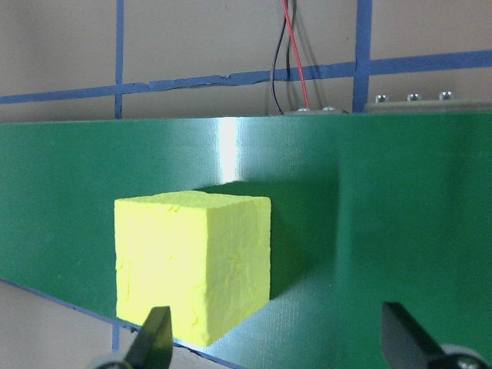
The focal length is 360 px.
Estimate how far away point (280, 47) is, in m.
0.271
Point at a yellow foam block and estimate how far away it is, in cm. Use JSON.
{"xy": [193, 265], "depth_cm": 15.8}
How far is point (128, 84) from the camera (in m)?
0.349
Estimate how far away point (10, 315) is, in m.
0.477
